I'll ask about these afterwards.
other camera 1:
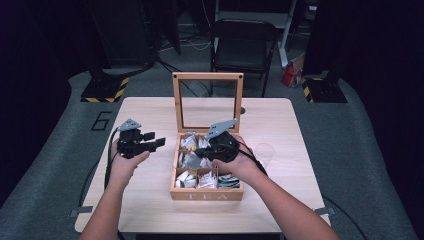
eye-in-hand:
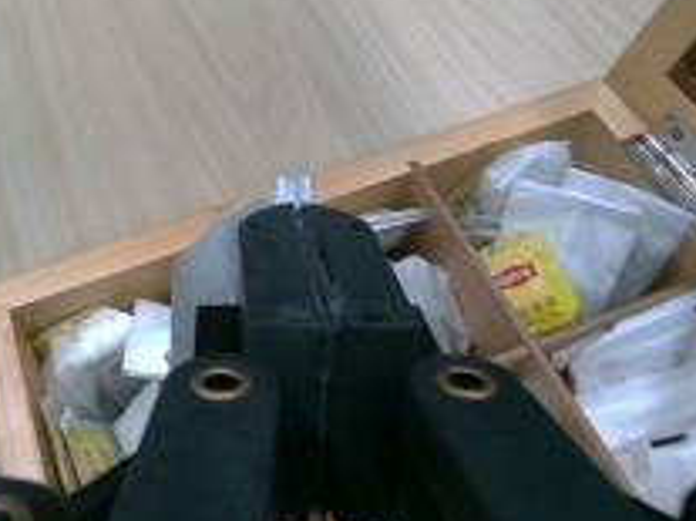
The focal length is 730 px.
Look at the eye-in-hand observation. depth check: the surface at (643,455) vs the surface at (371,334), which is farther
The surface at (643,455)
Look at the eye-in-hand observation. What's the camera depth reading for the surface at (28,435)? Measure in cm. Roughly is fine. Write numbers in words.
Nineteen centimetres
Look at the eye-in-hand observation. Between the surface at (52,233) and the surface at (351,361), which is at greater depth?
The surface at (52,233)
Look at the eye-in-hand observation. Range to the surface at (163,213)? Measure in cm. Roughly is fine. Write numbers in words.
Thirty-two centimetres
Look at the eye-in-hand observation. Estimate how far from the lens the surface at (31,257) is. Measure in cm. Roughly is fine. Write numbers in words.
Thirty centimetres
